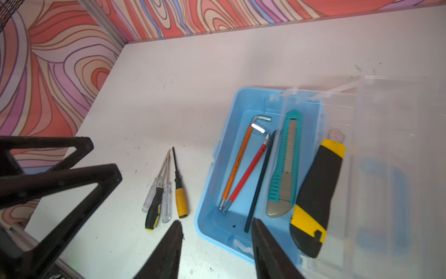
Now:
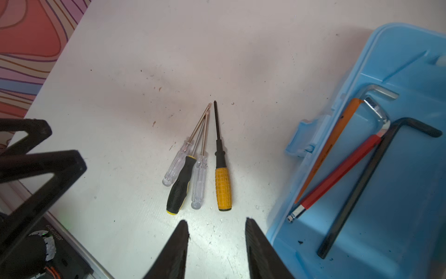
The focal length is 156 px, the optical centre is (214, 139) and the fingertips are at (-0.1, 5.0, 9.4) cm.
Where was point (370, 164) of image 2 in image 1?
[264, 162]
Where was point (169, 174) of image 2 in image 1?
[146, 203]
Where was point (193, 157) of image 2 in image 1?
[161, 187]
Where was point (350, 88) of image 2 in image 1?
[229, 123]
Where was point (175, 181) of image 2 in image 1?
[149, 206]
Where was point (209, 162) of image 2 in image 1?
[172, 188]
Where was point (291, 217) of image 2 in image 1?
[223, 209]
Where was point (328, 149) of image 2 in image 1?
[238, 159]
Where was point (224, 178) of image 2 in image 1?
[180, 195]
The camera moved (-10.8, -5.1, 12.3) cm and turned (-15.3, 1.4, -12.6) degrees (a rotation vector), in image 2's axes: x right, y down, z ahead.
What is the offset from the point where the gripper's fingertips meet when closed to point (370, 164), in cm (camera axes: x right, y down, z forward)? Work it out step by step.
Same point in image 1: (264, 162)
Lens distortion: small
Corrected for the turn = (264, 162) rotated by (15.3, -1.4, 12.6) degrees = (258, 130)
Parallax in x = 258 - 370 = -112 px
Pixels from centre = 258 - 214 = 44 px
Depth = (focal length × move right - pixels from centre × move ahead) / parallax = (156 × (-10.8) - 44 × 12.3) / (-112) = (-1684.8 - 541.2) / (-112) = -2226 / (-112) = 19.9 cm
Right of the camera ≈ 20.0 cm
Down from the camera ≈ 3.0 cm
Offset = (right, down, depth) - fingertips = (20.0, 3.0, 19.9) - (-0.1, 5.0, 9.4) = (20.1, -2.0, 10.5) cm
Between the fingers? no
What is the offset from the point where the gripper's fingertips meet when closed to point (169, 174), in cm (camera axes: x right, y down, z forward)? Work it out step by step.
Same point in image 1: (146, 203)
Lens distortion: small
Corrected for the turn = (146, 203) rotated by (15.3, -1.4, 12.6) degrees = (138, 143)
Parallax in x = 138 - 169 = -31 px
Pixels from centre = 138 - 214 = -76 px
Depth = (focal length × move right - pixels from centre × move ahead) / parallax = (156 × (-10.8) - (-76) × 12.3) / (-31) = (-1684.8 - (-934.8)) / (-31) = -750 / (-31) = 24.2 cm
Right of the camera ≈ -6.9 cm
Down from the camera ≈ 5.2 cm
Offset = (right, down, depth) - fingertips = (-6.9, 5.2, 24.2) - (-0.1, 5.0, 9.4) = (-6.8, 0.2, 14.8) cm
Between the fingers? no
